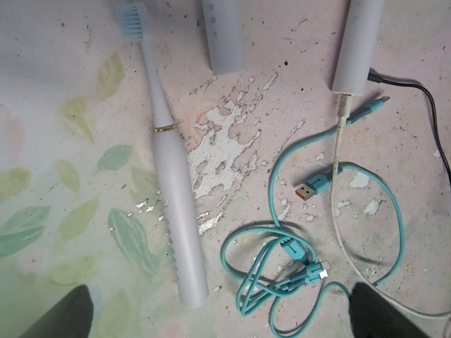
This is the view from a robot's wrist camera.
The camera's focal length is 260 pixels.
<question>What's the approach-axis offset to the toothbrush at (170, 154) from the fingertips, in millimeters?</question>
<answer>Approximately 94 mm.</answer>
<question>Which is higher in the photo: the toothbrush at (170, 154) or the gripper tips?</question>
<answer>The toothbrush at (170, 154).</answer>
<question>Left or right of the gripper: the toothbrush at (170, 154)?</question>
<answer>Left.</answer>
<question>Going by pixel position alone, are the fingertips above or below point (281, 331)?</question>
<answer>Above.</answer>
